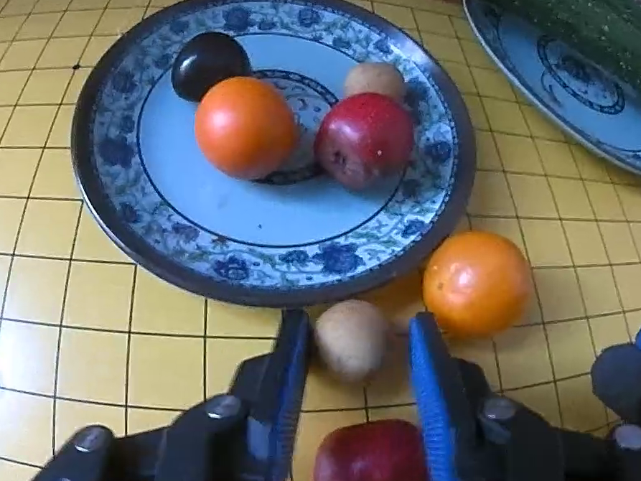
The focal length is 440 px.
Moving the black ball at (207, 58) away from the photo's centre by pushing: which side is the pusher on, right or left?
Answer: right
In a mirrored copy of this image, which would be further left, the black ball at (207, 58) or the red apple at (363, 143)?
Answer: the red apple
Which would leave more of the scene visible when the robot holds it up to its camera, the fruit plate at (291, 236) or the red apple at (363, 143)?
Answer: the red apple
